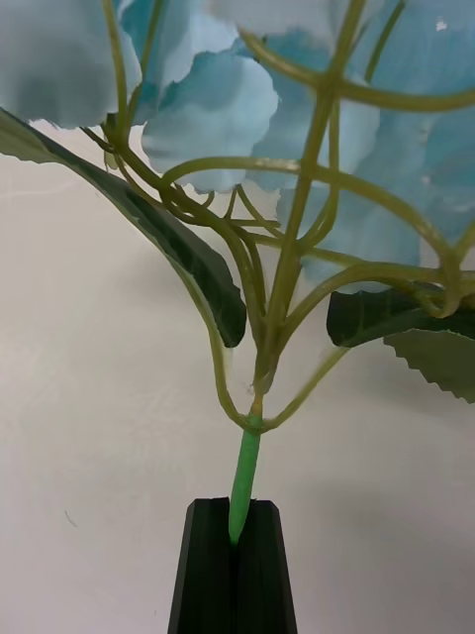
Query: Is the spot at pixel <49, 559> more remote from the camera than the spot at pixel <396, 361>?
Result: yep
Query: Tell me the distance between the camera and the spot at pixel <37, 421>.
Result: 0.210 m
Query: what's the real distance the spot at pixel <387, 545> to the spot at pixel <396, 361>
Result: 0.084 m
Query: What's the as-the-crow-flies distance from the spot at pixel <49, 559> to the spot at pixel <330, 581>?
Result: 0.157 m
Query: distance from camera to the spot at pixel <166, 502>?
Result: 0.196 m
